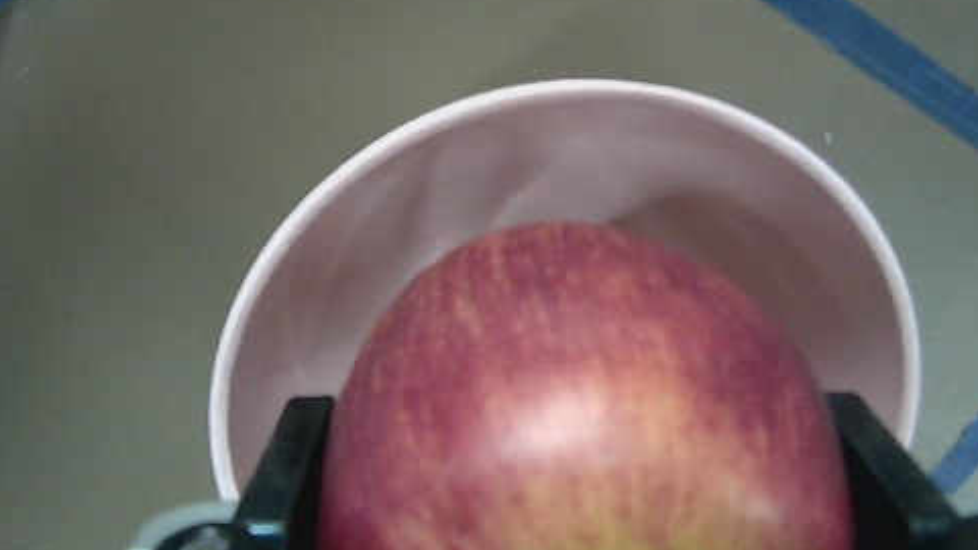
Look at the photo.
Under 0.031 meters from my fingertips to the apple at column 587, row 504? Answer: No
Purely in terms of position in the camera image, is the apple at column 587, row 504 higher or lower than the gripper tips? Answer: Lower
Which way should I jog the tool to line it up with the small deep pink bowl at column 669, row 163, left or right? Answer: Right
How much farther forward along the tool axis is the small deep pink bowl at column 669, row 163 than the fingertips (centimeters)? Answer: 4.9 centimeters
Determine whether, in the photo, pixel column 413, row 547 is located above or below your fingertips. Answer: Below
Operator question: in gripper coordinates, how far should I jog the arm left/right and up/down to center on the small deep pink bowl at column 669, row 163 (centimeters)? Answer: 2.2 centimeters to the right, 3.9 centimeters up
